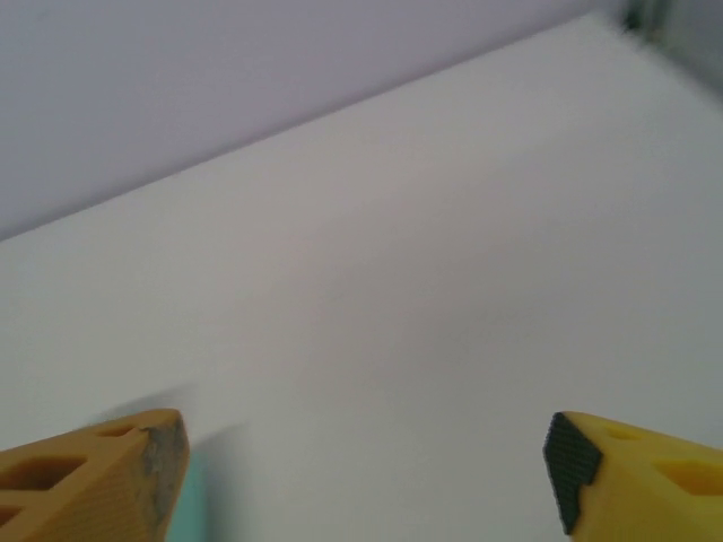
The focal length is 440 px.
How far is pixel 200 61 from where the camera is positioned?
1.351ft

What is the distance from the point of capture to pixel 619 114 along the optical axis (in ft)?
1.156

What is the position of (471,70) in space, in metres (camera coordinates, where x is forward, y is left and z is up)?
(0.444, -0.109, 0.202)

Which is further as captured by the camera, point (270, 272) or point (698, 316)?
point (270, 272)

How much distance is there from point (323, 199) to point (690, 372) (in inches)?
11.31

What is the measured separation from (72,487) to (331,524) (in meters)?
0.202

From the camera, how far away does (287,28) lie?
0.405 m

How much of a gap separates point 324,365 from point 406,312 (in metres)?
0.065

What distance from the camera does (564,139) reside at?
1.157 feet

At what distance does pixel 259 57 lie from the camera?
0.420 metres

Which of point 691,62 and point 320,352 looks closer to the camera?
point 320,352

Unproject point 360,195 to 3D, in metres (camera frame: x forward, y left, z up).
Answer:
(0.379, 0.003, 0.064)

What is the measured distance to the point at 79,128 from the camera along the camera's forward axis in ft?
1.432

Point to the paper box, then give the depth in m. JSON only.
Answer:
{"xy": [193, 497], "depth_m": 0.257}

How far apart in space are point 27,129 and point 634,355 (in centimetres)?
54.6

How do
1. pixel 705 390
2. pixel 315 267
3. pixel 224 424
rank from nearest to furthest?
pixel 705 390
pixel 224 424
pixel 315 267

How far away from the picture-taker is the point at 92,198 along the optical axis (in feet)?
1.647

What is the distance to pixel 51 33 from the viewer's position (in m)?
0.371
